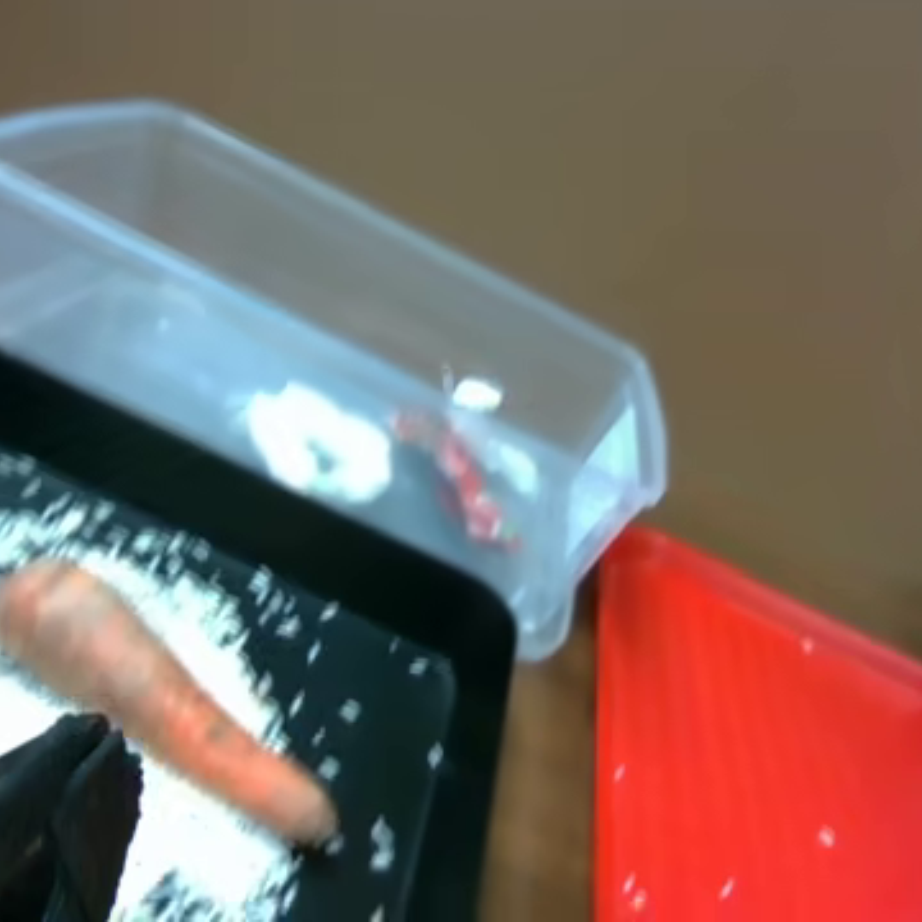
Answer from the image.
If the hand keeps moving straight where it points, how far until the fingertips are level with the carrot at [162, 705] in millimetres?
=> approximately 120 mm
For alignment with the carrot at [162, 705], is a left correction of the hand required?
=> yes
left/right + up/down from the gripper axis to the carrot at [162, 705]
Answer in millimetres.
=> 111 mm to the left, then 102 mm down
